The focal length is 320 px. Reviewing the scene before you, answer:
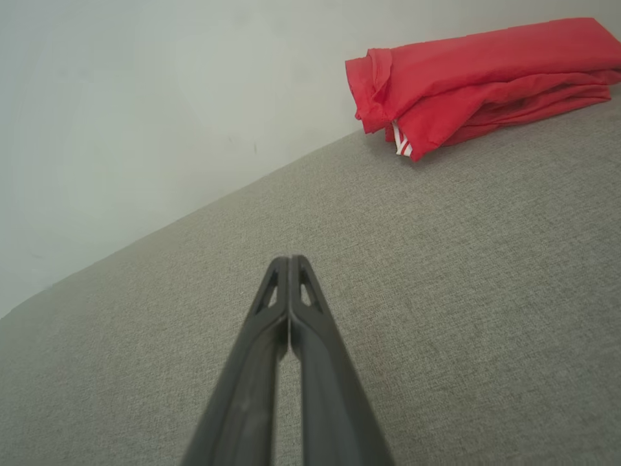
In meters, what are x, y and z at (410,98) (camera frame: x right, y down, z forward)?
(0.081, -0.109, 0.258)

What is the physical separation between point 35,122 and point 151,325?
0.487 metres

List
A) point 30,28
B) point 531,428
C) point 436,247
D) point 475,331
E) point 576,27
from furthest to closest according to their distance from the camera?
1. point 30,28
2. point 576,27
3. point 436,247
4. point 475,331
5. point 531,428

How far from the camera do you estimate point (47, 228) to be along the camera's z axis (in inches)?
24.30

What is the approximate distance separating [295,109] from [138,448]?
1.616 feet

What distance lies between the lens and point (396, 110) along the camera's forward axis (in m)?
0.263

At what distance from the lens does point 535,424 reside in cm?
12.7

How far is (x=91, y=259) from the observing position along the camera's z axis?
0.668m

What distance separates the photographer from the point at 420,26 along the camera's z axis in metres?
0.483

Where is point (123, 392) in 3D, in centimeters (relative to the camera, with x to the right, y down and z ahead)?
(-13.6, 11.7, 22.5)

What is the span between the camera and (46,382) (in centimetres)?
27.5

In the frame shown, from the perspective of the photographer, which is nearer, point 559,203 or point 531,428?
point 531,428

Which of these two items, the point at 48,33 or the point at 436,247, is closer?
the point at 436,247

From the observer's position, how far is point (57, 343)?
0.314 meters

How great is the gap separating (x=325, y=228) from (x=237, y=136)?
0.364m

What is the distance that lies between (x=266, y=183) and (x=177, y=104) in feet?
0.828

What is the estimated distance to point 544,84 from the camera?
0.239 meters

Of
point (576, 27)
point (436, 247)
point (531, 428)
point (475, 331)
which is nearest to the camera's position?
point (531, 428)

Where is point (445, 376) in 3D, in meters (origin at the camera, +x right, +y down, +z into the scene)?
(0.064, 0.068, 0.152)

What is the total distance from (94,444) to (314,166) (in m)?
0.312

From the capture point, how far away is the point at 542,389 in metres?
0.134

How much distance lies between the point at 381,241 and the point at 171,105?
45.5cm
